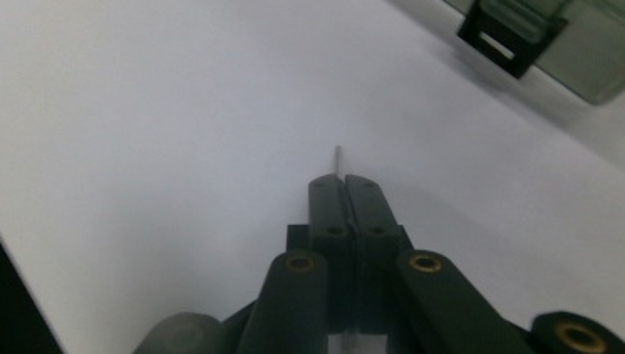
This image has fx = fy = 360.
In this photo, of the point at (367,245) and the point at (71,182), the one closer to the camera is the point at (367,245).
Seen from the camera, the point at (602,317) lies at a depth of 10.4 cm.
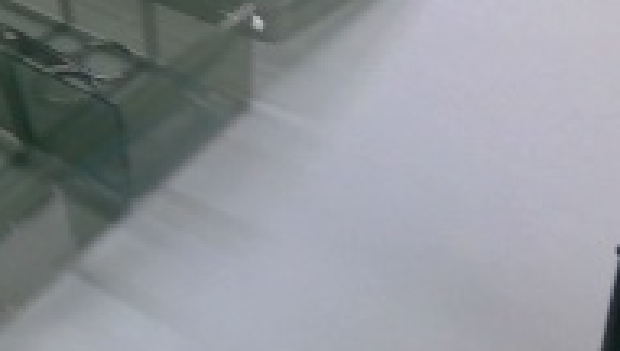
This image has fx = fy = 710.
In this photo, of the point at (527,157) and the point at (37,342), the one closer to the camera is the point at (37,342).
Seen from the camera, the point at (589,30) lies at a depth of 28.7 cm.
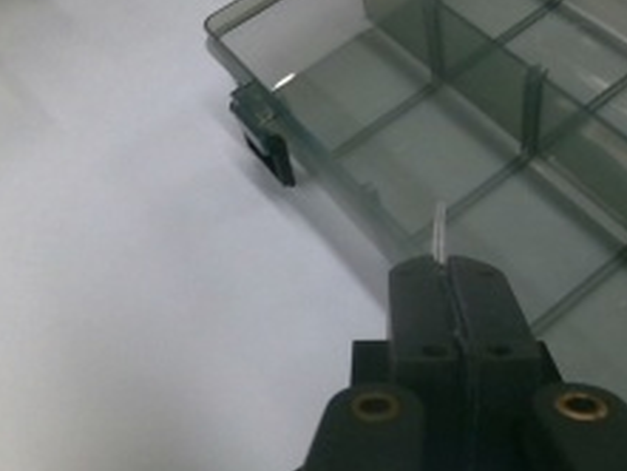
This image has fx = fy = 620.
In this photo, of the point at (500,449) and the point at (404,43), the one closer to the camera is the point at (500,449).
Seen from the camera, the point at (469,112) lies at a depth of 22.3 cm.
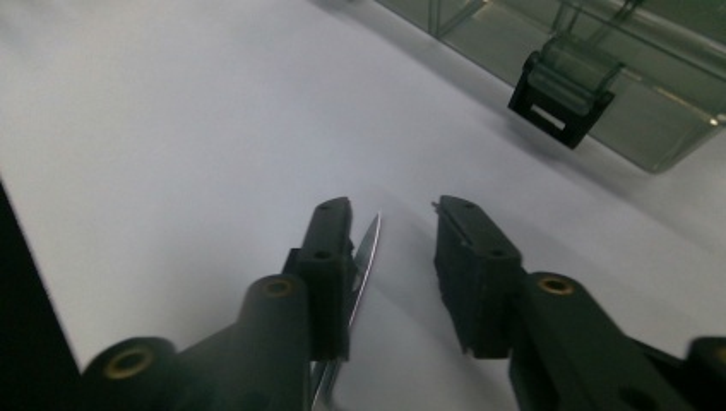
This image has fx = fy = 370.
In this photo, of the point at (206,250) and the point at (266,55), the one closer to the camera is the point at (206,250).
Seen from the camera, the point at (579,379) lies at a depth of 4.9 cm.
